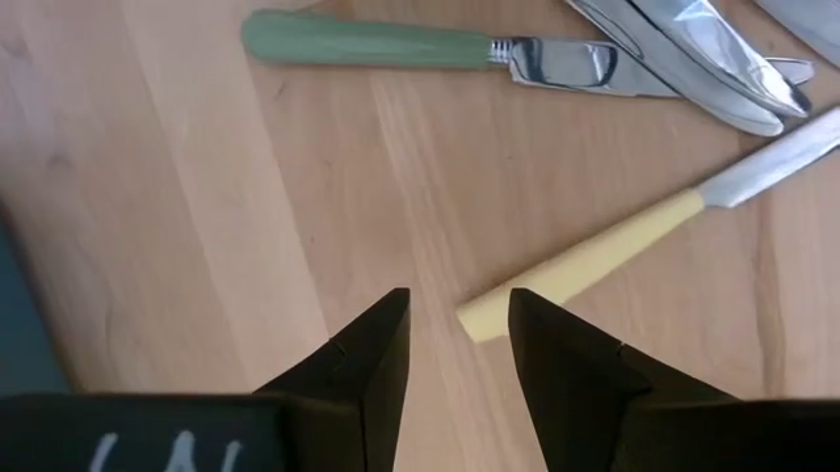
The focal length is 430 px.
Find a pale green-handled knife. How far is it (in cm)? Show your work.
Position in the image: (286, 37)
Edge pixels: (242, 32), (647, 71)
Apparent size = sqrt((647 - 242)**2 + (71 - 32)**2) = 407 px
True size ~ 16.0 cm
Depth = focal length * true size / apparent size = 430 * 16.0 / 407 = 16.9 cm
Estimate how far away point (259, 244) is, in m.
0.19
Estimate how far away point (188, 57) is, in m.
0.17
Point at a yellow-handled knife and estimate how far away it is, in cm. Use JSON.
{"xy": [567, 274], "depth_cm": 17.8}
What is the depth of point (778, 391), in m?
0.18
